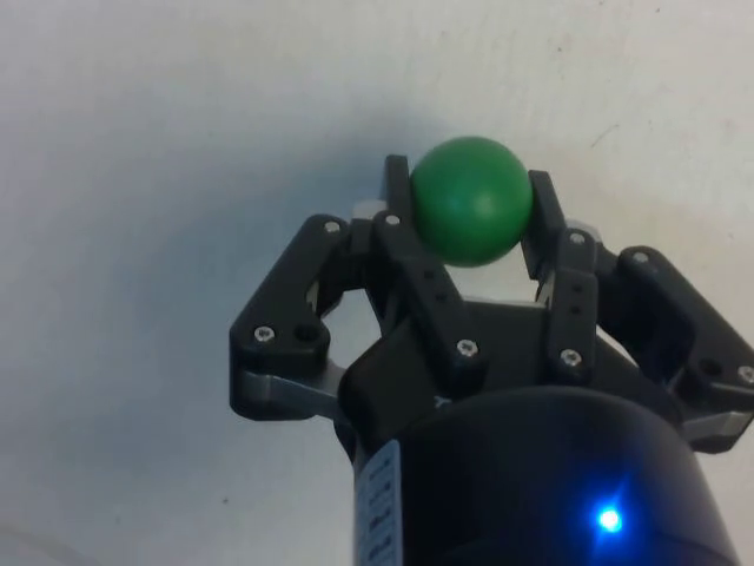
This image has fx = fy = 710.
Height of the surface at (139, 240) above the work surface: 0.000 metres.
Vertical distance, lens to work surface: 0.282 metres.
